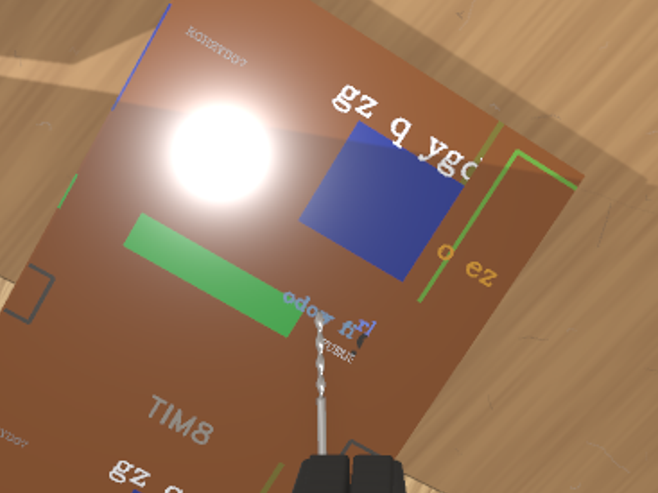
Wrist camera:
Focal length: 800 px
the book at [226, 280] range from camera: 26.8 centimetres.
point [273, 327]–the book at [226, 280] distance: 2.2 centimetres.
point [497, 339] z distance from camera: 28.3 centimetres.
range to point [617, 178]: 26.7 centimetres.
